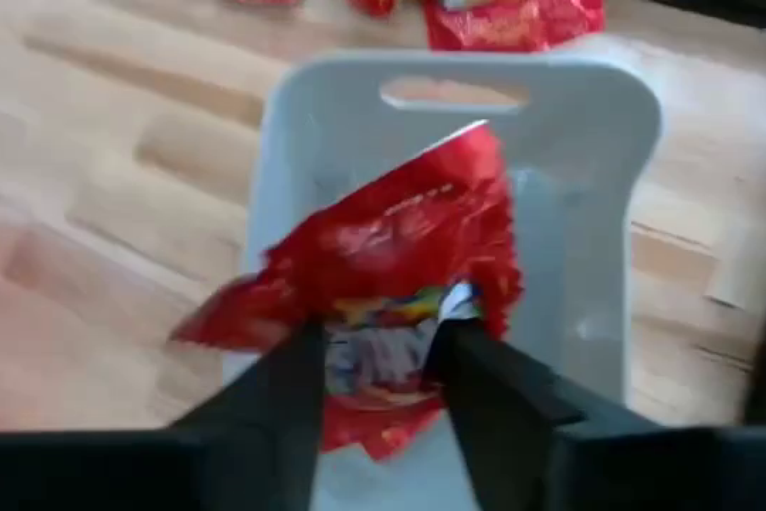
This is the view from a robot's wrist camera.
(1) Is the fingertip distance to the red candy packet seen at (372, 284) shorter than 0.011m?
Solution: no
